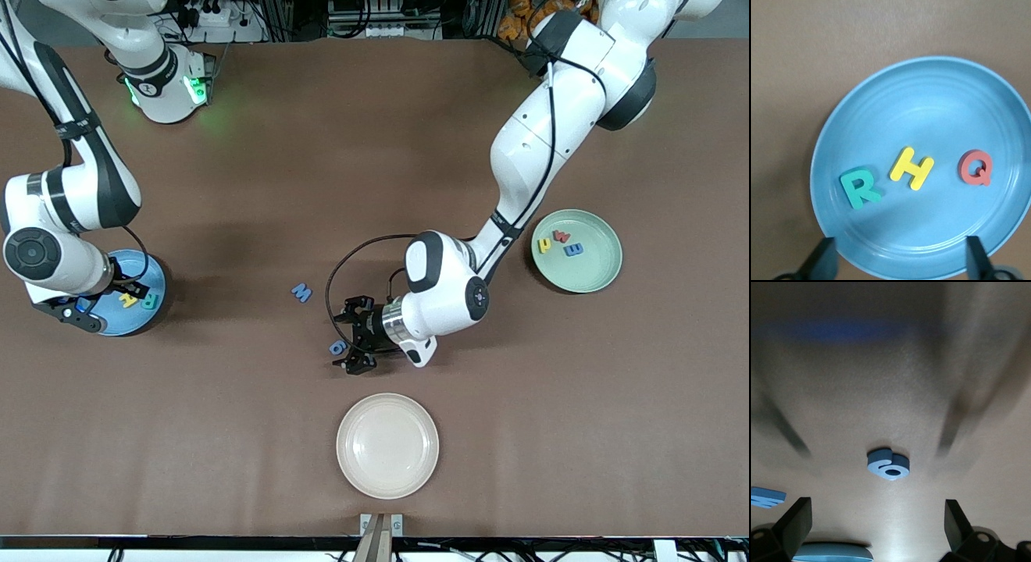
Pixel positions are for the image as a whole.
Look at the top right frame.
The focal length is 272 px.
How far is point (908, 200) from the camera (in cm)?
24.6
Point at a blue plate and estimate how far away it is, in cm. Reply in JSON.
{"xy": [1012, 109], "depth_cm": 23.6}
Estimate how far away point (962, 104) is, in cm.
23.5
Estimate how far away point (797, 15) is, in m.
0.19
